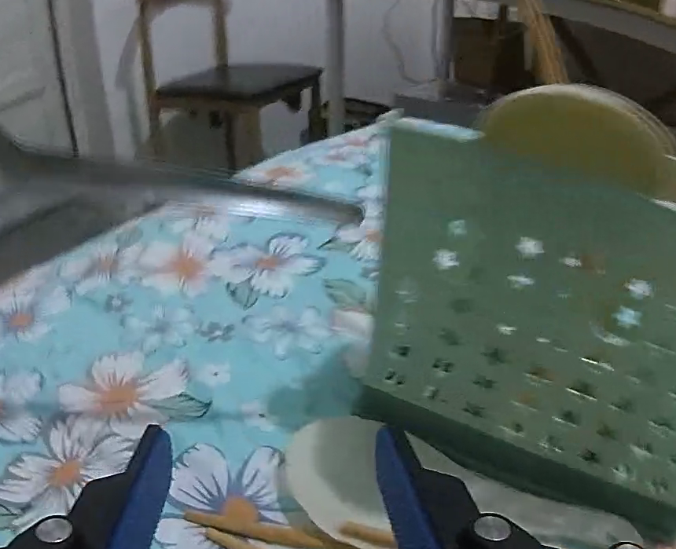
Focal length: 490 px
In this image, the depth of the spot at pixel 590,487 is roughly 17.4 cm.
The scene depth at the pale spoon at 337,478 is 18.0 cm.
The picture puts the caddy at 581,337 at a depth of 14.7 cm.
